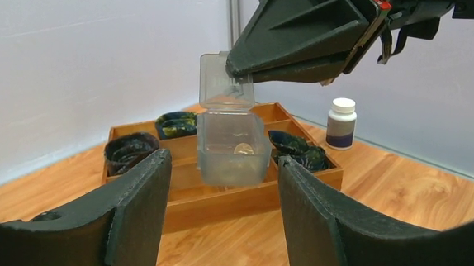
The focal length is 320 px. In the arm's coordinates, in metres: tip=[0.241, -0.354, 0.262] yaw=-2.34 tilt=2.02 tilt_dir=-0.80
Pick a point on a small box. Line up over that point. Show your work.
Small box: pixel (233, 144)
Going straight down, the gripper lands at: (224, 159)
Offset right in the image ≈ 0.004 m
Offset up in the image ≈ -0.009 m, after correcting for the viewing angle (in raw pixels, the point is above the landing spot)
Image right, in the arm's axes = (cos(yaw), sin(yaw)) = (cos(-2.34), sin(-2.34)) = (-0.696, -0.718)
Image up, in the arm's axes = (-sin(yaw), cos(yaw)) = (0.718, -0.696)
Move = offset right × image right + offset up × image up = 0.004 × (-0.696, -0.718) + (-0.009) × (0.718, -0.696) = (-0.009, 0.003) m
Goal = tip + move = (0.241, -0.354) + (-0.009, 0.003) = (0.232, -0.351) m
Length of the move = √((-0.009)² + 0.003²) = 0.009 m
Lined up to begin with (within 0.02 m)? 0.009 < 0.02, so yes
